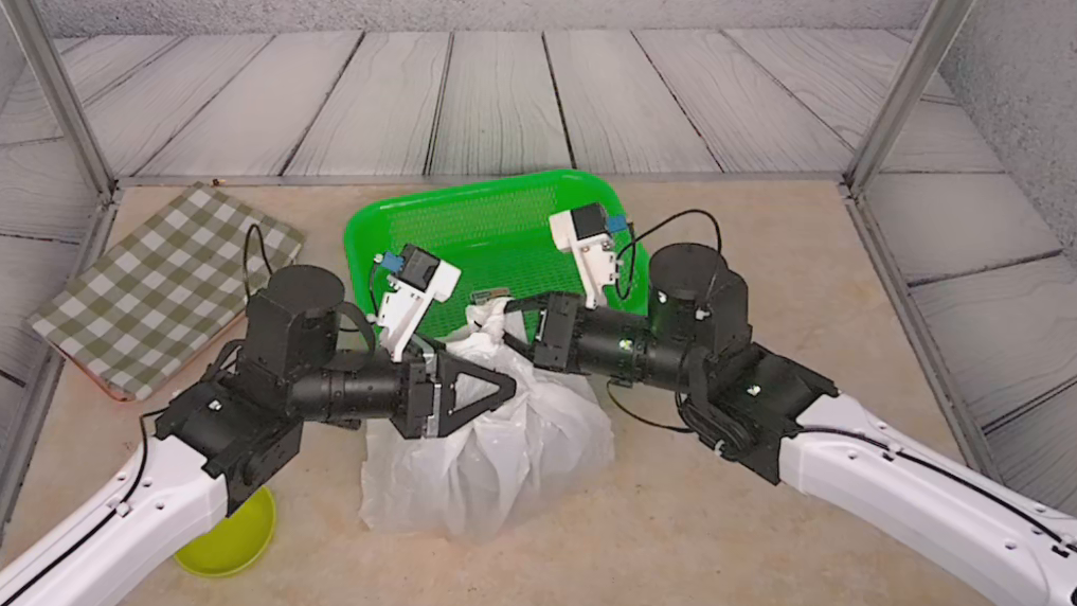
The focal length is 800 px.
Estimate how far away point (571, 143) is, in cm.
123.2
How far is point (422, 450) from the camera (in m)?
0.723
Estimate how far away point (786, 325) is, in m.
1.049
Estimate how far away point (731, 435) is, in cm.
56.8
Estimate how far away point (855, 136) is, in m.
1.218
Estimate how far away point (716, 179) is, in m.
1.248
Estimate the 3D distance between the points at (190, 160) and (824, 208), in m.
0.982
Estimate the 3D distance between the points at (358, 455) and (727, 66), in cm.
73.7
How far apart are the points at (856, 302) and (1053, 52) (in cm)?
37.1
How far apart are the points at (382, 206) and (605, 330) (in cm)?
49.2
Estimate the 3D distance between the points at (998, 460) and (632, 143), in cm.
62.1
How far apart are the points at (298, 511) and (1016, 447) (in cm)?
84.8
